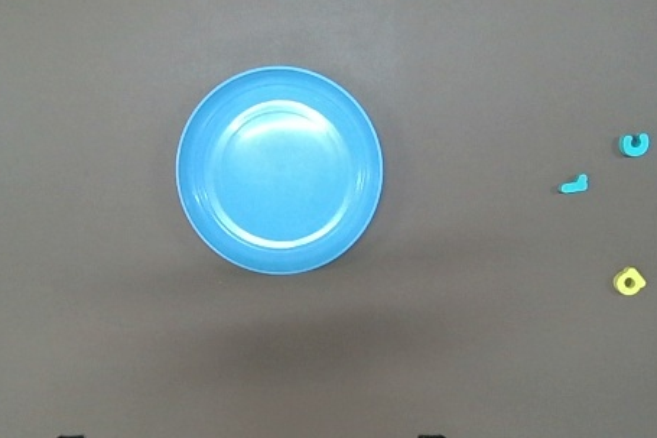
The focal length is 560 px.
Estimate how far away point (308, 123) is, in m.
0.54
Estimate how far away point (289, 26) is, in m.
0.54
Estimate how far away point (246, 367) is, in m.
0.59
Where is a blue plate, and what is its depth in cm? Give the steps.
Position in the image: (279, 165)
Endpoints: (279, 67), (279, 273)
Span in pixels = 273 - 67 = 206 px
Real span ~ 19.8 cm
Depth = focal length * real span / span in pixels = 560 * 19.8 / 206 = 53.8 cm
